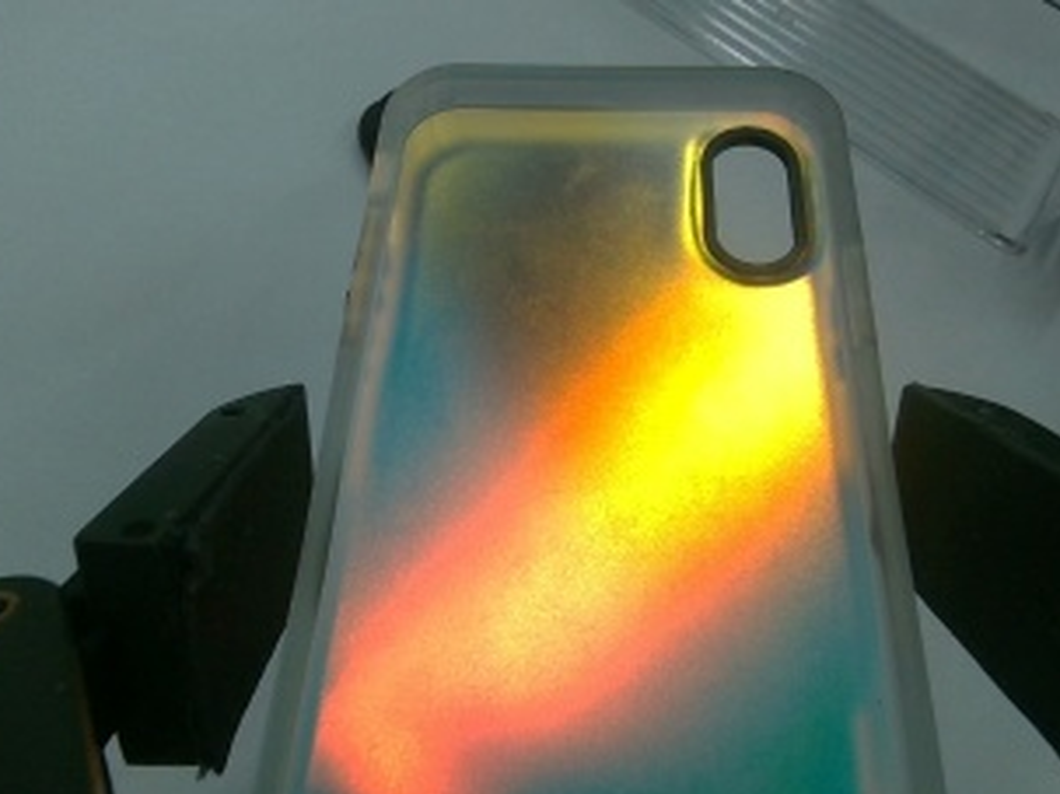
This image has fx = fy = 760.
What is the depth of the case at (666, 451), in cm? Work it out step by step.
True size ≈ 6.5 cm
Edge pixels: (323, 451), (886, 451)
Size in pixels = 886 - 323 = 563 px
Depth = focal length * true size / size in pixels = 760 * 6.5 / 563 = 8.8 cm
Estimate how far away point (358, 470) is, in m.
0.09
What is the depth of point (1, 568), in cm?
15.8
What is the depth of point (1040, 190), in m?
0.29
